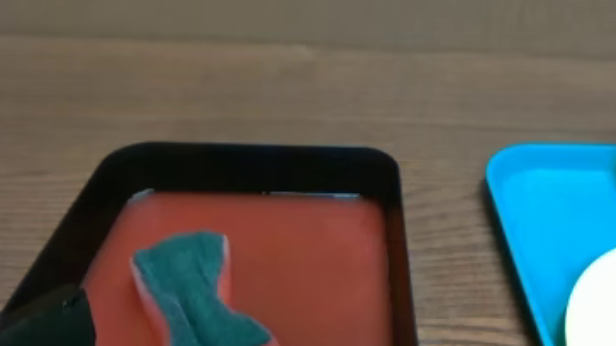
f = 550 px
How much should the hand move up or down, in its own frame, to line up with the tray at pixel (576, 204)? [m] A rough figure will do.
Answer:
It's 0.15 m down in the gripper's frame.
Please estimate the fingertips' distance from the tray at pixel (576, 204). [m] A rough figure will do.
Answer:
About 0.33 m straight-line.
